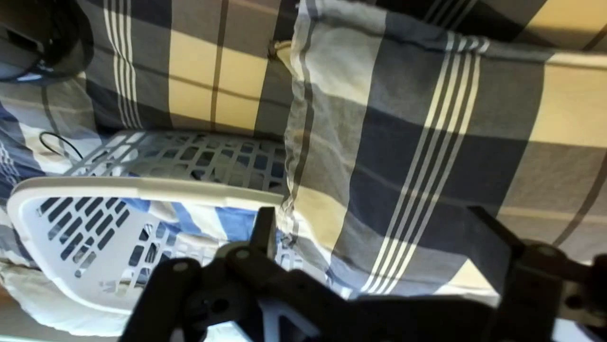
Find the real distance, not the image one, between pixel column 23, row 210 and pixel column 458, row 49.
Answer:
around 25.1 inches
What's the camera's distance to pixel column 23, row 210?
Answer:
around 21.2 inches
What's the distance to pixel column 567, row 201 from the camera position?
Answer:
around 13.5 inches
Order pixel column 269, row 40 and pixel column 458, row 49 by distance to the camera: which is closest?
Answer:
pixel column 458, row 49
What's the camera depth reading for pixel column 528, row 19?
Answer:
around 14.7 inches
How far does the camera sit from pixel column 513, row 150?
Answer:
around 12.8 inches
